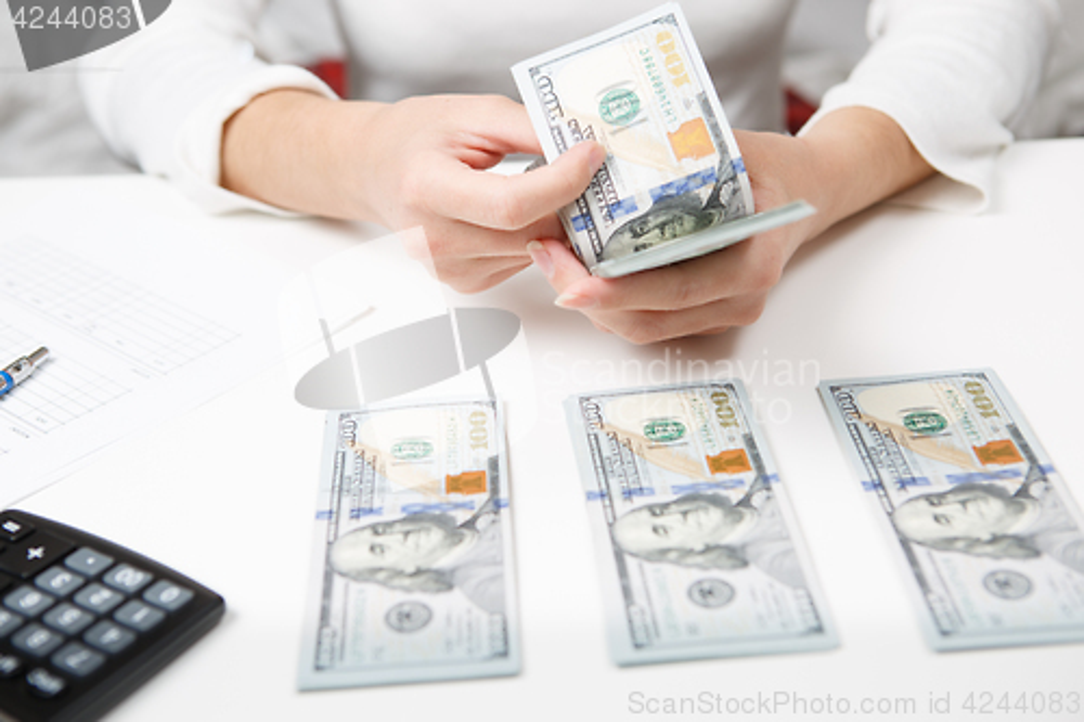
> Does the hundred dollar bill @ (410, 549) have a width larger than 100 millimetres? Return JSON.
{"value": false}
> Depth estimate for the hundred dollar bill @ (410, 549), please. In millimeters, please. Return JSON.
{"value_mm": 417}
